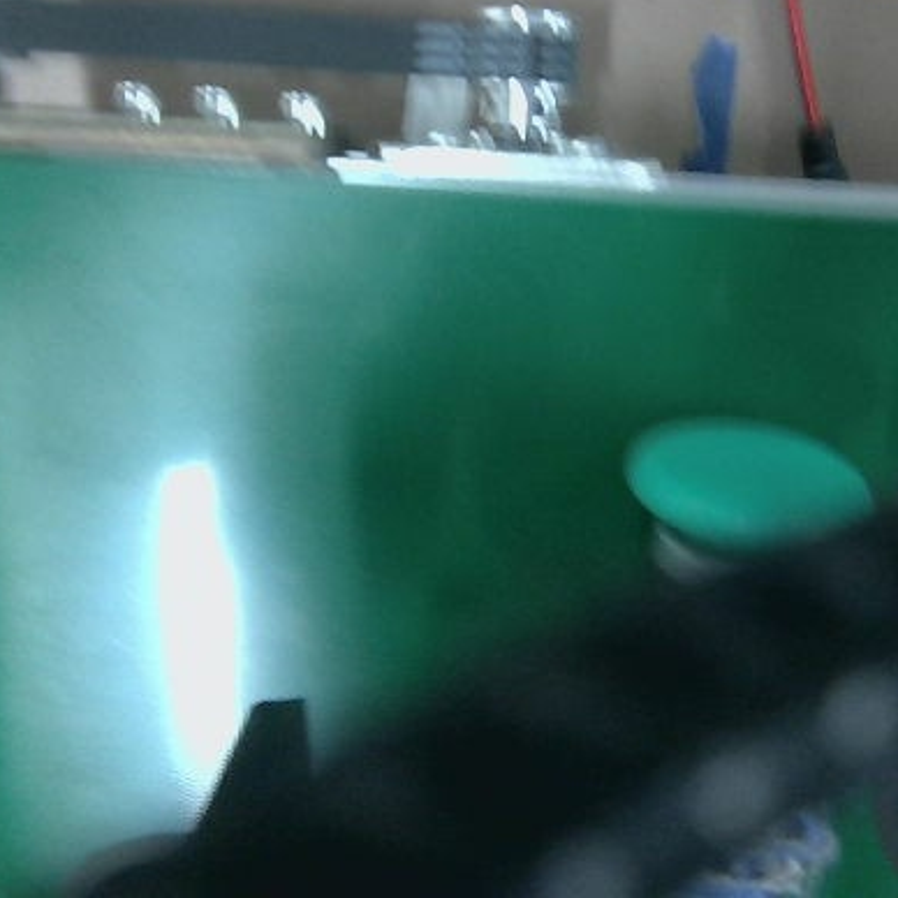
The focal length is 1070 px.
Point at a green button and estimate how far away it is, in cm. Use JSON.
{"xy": [732, 482], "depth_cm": 17.9}
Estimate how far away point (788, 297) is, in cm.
17.9
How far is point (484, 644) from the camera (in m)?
0.198
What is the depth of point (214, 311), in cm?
18.3
